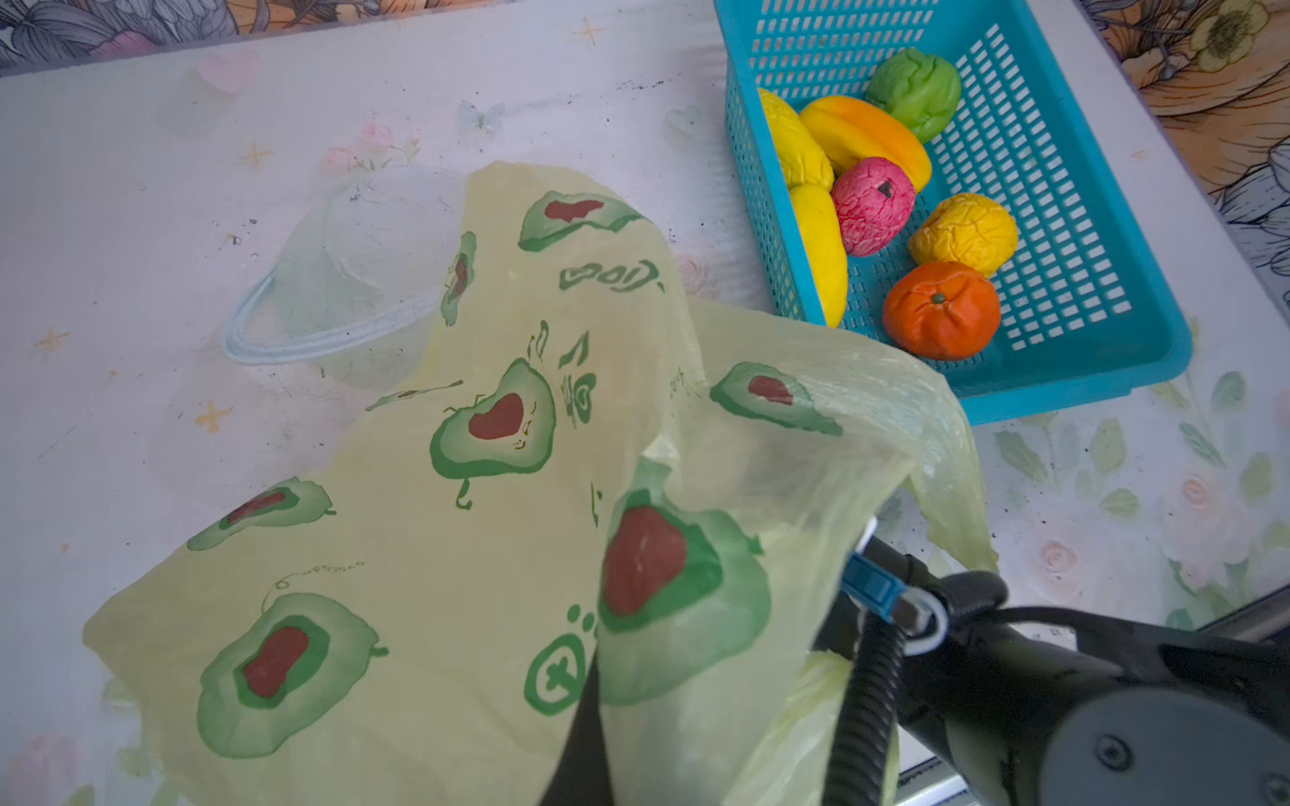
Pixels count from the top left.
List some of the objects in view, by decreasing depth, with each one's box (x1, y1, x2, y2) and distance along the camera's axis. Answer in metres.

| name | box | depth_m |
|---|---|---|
| yellow toy fruit | [800, 95, 932, 192] | 0.399 |
| green toy vegetable | [865, 48, 961, 143] | 0.389 |
| yellow toy fruit | [759, 89, 834, 189] | 0.383 |
| pink toy fruit | [832, 157, 916, 257] | 0.365 |
| yellow toy fruit | [790, 185, 848, 327] | 0.364 |
| yellow toy fruit | [908, 193, 1019, 277] | 0.357 |
| blue plastic basket | [716, 0, 1191, 423] | 0.348 |
| orange toy persimmon | [884, 262, 1001, 361] | 0.336 |

